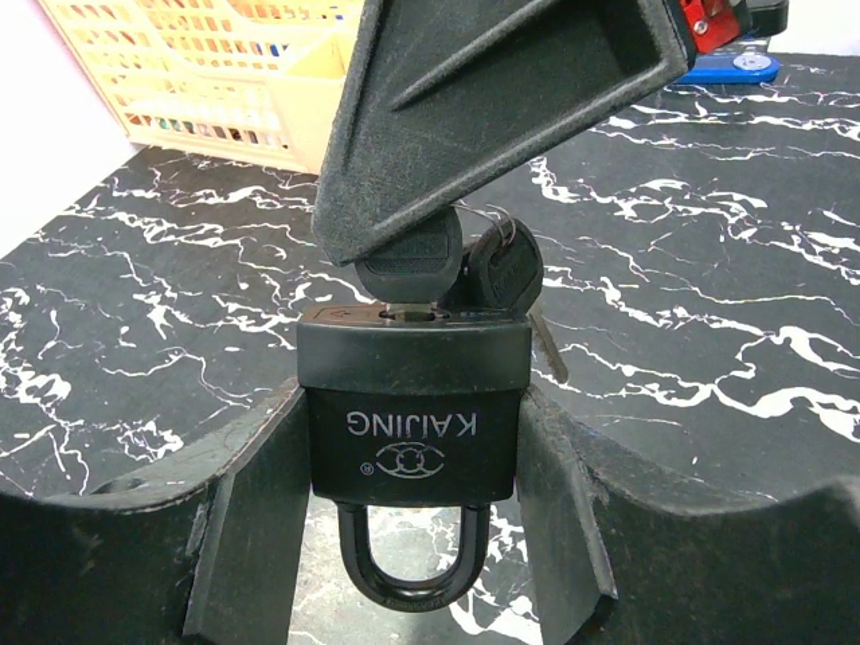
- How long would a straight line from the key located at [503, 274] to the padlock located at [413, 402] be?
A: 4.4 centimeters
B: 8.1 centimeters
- A: 4.4 centimeters
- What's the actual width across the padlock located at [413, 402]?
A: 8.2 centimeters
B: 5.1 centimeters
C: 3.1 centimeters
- B: 5.1 centimeters
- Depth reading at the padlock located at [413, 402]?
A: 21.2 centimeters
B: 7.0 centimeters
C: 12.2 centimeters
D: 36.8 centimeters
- C: 12.2 centimeters
